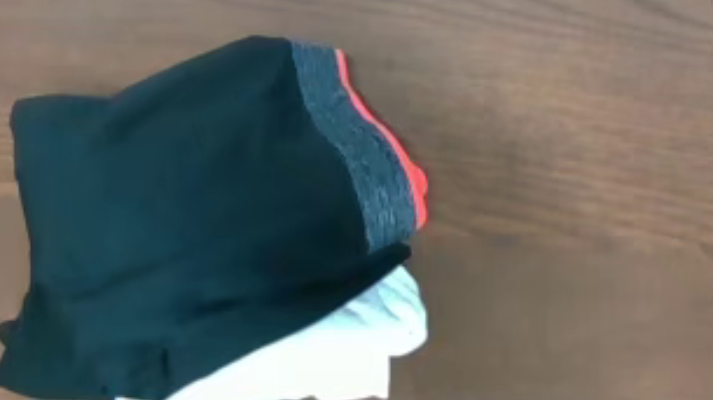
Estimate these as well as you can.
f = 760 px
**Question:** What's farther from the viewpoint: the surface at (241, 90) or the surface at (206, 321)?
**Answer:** The surface at (241, 90).

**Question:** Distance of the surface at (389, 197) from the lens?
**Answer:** It's about 469 mm away.

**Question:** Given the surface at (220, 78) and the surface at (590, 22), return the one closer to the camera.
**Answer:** The surface at (220, 78) is closer to the camera.

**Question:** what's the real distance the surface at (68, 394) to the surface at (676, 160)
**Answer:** That's roughly 464 mm.

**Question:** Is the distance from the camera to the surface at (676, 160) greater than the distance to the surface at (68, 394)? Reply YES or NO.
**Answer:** YES

